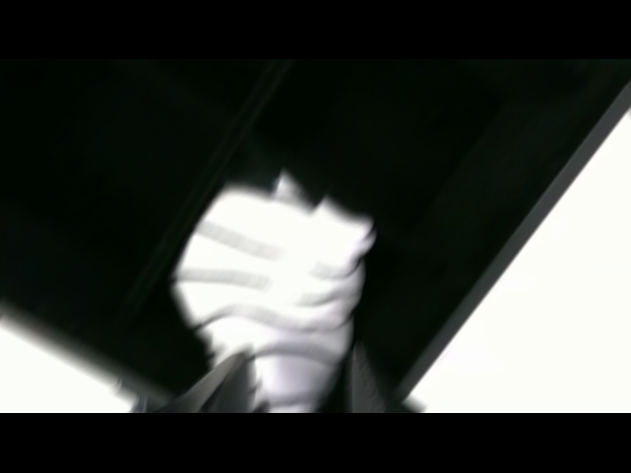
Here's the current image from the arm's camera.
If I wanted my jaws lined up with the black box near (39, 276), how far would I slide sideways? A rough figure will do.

left: 86 mm

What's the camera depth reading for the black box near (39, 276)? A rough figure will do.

172 mm

